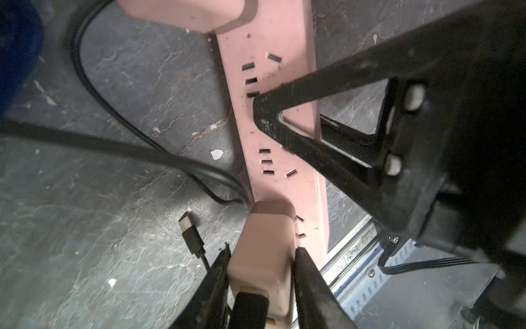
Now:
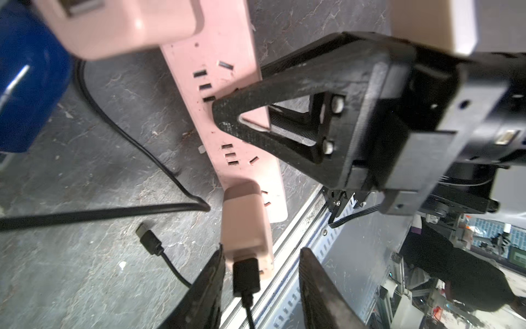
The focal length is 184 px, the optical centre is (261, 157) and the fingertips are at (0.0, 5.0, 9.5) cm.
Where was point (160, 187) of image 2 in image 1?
[160, 197]
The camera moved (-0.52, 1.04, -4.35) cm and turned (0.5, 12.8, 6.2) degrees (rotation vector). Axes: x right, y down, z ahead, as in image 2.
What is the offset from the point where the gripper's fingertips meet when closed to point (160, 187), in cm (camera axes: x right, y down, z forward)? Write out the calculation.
Match in image 1: (160, 197)
Lens distortion: small
With the camera's turn undone = (160, 197) rotated by (-0.5, -12.8, -6.2) degrees = (104, 221)
Parallax in x = 104 − 160 = -56 px
Pixels from centre = 104 − 261 = -157 px
Depth = (focal length × move right − pixels from centre × move ahead) / parallax = (184 × (-0.52) − (-157) × (-4.35)) / (-56) = (-95.68 − 682.95) / (-56) = -778.63 / (-56) = 13.9 cm
Right of the camera = (x − centre x) × depth / focal length = (160 − 261) × 13.9 / 184 = -7.6 cm
Down from the camera = (y − centre y) × depth / focal length = (187 − 157) × 13.9 / 184 = 2.3 cm
From the fingertips = (right, down, depth) − fingertips = (-7.6, 2.3, 13.9) − (0.0, 5.0, 9.5) = (-7.6, -2.7, 4.4) cm
Between the fingers? no
